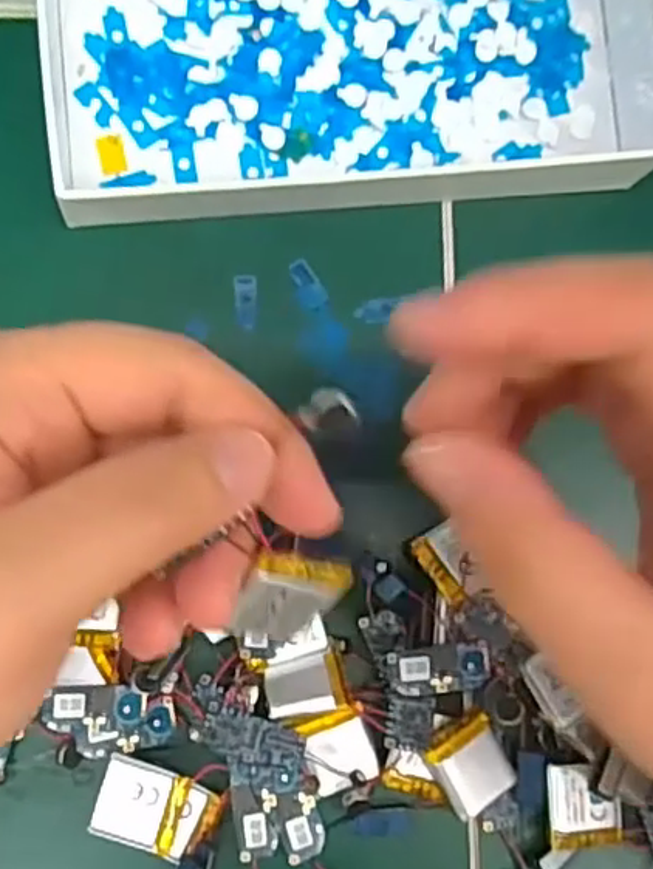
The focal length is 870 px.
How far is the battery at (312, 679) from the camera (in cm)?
24.1
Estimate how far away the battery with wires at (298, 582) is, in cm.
17.7
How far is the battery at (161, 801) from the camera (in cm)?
23.4
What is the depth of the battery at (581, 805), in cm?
24.3
